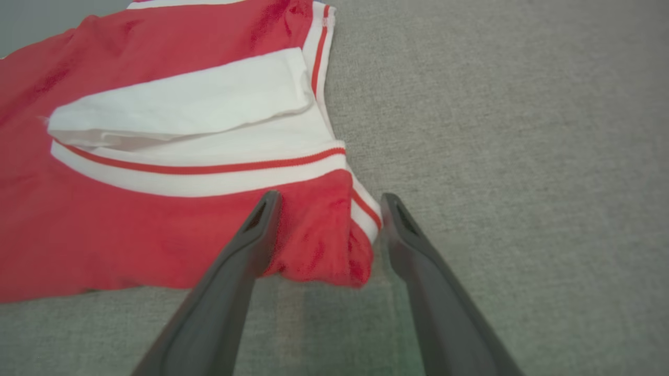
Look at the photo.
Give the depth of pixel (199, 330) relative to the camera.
Approximately 2.2 in
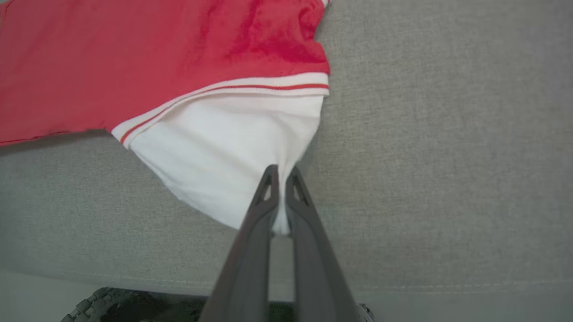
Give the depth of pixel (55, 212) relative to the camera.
Approximately 8.2 in
